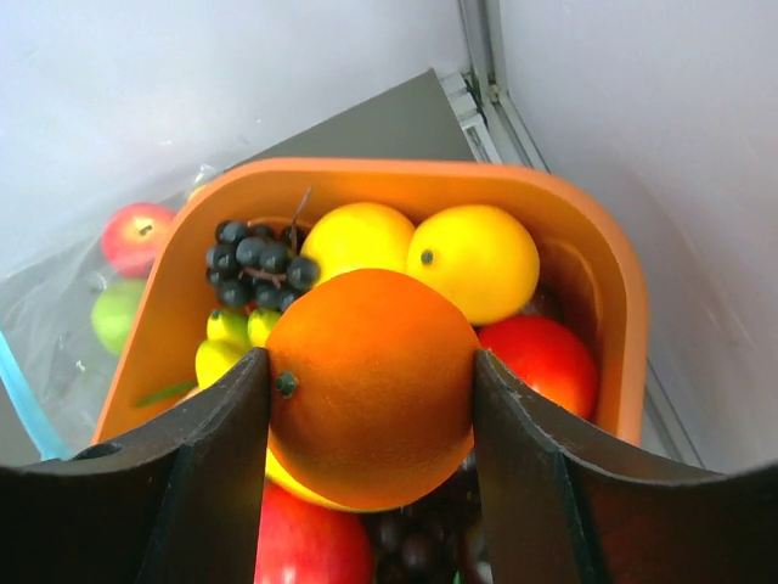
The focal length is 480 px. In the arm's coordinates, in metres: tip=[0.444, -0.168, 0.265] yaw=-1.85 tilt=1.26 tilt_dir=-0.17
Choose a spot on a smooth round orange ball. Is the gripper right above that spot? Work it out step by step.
Smooth round orange ball: pixel (373, 352)
Where the gripper would land: (377, 360)
Error right in the picture ≈ 0.007 m
Error up in the picture ≈ -0.004 m
Picture right, in the arm's axes = (cos(yaw), sin(yaw)) = (cos(-1.85), sin(-1.85)) = (-0.276, -0.961)
Picture up, in the arm's axes = (-sin(yaw), cos(yaw)) = (0.961, -0.276)
Move = error right × picture right + error up × picture up = 0.007 × (-0.276, -0.961) + (-0.004) × (0.961, -0.276) = (-0.006, -0.006) m
Target = tip + move = (0.444, -0.168) + (-0.006, -0.006) = (0.438, -0.174) m
Length of the move = √((-0.006)² + (-0.006)²) = 0.008 m
Lined up (within 0.02 m)? 0.008 < 0.02, so yes
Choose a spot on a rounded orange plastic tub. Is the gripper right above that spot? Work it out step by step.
Rounded orange plastic tub: pixel (590, 267)
Where the gripper would land: (377, 360)
Error right in the picture ≈ 0.081 m
Error up in the picture ≈ 0.069 m
Picture right, in the arm's axes = (cos(yaw), sin(yaw)) = (cos(-1.85), sin(-1.85)) = (-0.276, -0.961)
Picture up, in the arm's axes = (-sin(yaw), cos(yaw)) = (0.961, -0.276)
Move = error right × picture right + error up × picture up = 0.081 × (-0.276, -0.961) + 0.069 × (0.961, -0.276) = (0.044, -0.097) m
Target = tip + move = (0.444, -0.168) + (0.044, -0.097) = (0.488, -0.265) m
Length of the move = √(0.044² + (-0.097)²) = 0.107 m
Lined up (within 0.02 m)? 0.107 ≥ 0.02, so no
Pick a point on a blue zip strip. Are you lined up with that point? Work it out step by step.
Blue zip strip: pixel (33, 419)
Where the gripper would land: (377, 360)
Error right in the picture ≈ -0.300 m
Error up in the picture ≈ 0.004 m
Picture right, in the arm's axes = (cos(yaw), sin(yaw)) = (cos(-1.85), sin(-1.85)) = (-0.276, -0.961)
Picture up, in the arm's axes = (-sin(yaw), cos(yaw)) = (0.961, -0.276)
Move = error right × picture right + error up × picture up = -0.300 × (-0.276, -0.961) + 0.004 × (0.961, -0.276) = (0.087, 0.287) m
Target = tip + move = (0.444, -0.168) + (0.087, 0.287) = (0.531, 0.119) m
Length of the move = √(0.087² + 0.287²) = 0.300 m
Lined up (within 0.02 m)? 0.300 ≥ 0.02, so no
